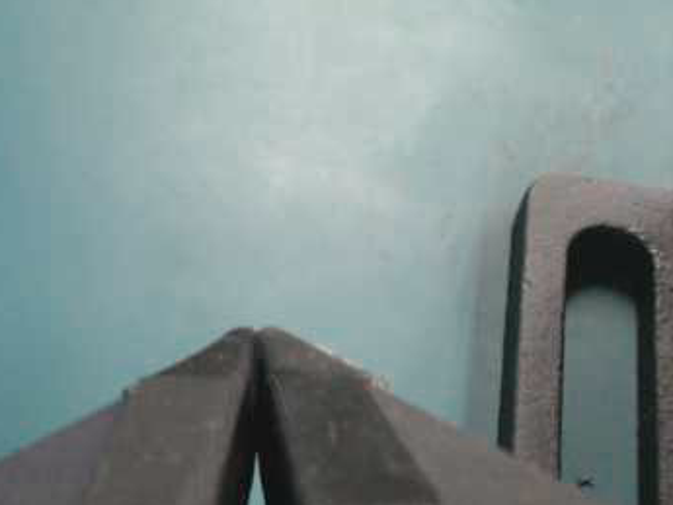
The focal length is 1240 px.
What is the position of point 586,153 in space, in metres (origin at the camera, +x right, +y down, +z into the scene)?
(0.055, -0.022, 0.284)

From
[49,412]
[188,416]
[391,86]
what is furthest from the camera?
[391,86]

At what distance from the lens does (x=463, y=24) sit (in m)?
0.31

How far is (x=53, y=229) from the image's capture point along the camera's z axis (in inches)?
9.89

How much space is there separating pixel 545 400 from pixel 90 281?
9.0 centimetres

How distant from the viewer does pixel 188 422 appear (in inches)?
4.15

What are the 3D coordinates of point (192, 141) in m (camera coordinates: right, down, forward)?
(-0.031, -0.024, 0.271)

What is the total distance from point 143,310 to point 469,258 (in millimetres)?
69

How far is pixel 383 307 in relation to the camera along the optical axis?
25.0 cm

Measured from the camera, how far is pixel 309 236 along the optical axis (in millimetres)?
259

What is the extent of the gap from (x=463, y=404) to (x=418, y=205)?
0.05 m

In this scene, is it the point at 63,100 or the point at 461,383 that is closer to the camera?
the point at 461,383

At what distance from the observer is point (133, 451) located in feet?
0.32

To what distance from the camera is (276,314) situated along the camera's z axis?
0.804 feet

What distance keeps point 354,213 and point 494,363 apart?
0.146 ft

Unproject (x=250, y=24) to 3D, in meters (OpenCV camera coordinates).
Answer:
(-0.020, -0.054, 0.297)

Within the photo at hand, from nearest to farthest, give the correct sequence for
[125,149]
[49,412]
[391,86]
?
[49,412] → [125,149] → [391,86]

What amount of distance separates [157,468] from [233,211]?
0.17 meters

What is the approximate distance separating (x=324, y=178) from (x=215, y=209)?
2.6 cm

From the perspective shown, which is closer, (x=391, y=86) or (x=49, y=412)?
(x=49, y=412)

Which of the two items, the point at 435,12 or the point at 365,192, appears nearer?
the point at 365,192

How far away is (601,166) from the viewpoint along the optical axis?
28.2cm

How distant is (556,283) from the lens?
0.813 feet
